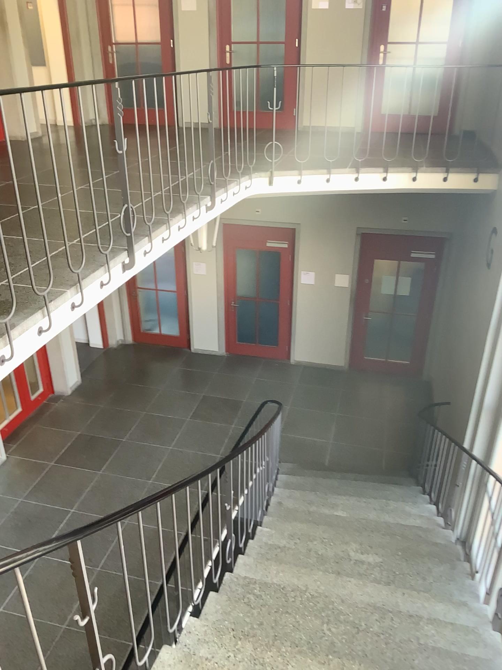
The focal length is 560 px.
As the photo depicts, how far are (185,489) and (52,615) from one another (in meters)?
0.95

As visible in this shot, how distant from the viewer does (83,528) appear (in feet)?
5.89

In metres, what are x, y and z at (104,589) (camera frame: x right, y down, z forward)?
(-0.53, 0.92, 2.01)

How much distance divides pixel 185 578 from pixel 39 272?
1.69m

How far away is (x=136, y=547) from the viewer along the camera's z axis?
2.16m

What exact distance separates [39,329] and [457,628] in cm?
279

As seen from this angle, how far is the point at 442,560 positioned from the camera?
4234mm

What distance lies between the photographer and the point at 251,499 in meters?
4.60

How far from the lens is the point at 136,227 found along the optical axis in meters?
3.46

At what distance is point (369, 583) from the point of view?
3607mm

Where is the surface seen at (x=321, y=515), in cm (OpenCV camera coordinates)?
(62, 162, 494)

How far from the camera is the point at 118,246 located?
3.31 metres

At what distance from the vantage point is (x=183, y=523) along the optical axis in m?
2.67

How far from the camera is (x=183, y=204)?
13.1ft

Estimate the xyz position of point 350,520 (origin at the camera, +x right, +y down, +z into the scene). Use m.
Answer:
(0.86, 1.65, 4.89)

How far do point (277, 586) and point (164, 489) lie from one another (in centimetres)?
145
